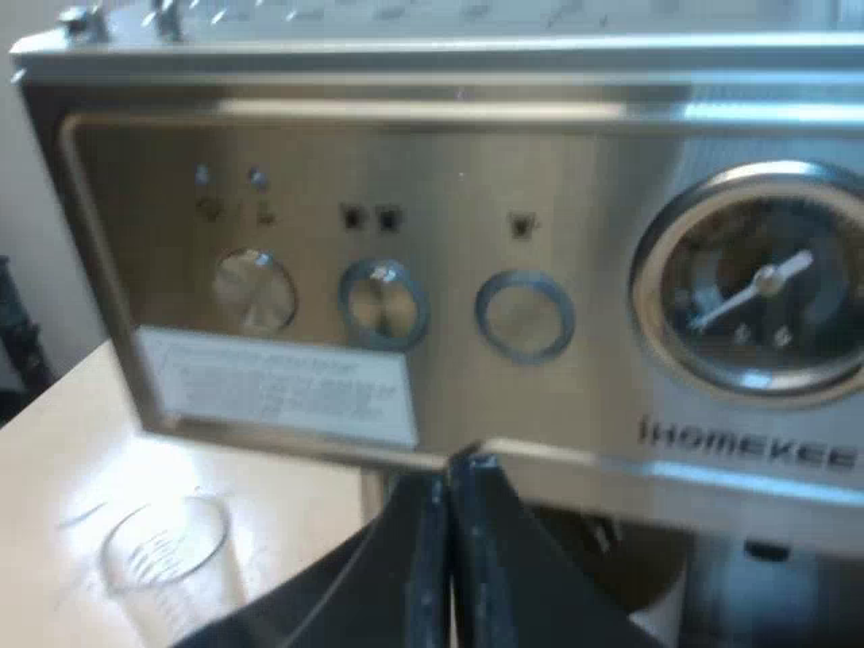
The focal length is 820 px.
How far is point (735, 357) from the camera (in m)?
0.152
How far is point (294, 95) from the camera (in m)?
0.154
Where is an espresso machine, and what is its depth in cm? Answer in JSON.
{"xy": [392, 236], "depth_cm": 16.2}
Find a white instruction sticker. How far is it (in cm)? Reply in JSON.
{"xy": [346, 392], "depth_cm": 18.8}
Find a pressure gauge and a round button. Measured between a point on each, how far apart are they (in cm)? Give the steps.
Pressure gauge: pixel (748, 270), depth ≈ 14.5 cm
Round button: pixel (527, 317), depth ≈ 16.2 cm
Gap across the image ≈ 3.8 cm
Depth gap = 16.2 − 14.5 = 1.7 cm
Distance = √(gap across the image² + depth gap²) = √(3.8² + 1.7²) = 4.2 cm
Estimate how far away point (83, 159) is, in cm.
17.7
